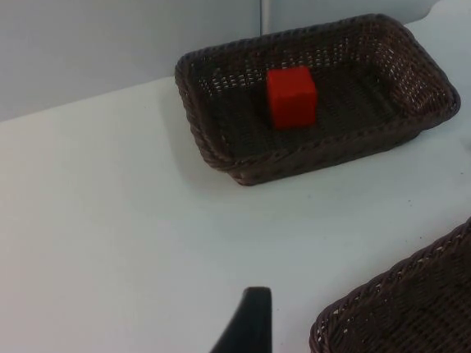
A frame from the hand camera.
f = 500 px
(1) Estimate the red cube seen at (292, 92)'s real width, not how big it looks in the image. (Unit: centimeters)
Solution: 5.5 centimeters
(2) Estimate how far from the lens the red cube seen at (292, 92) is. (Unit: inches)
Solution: 22.2 inches
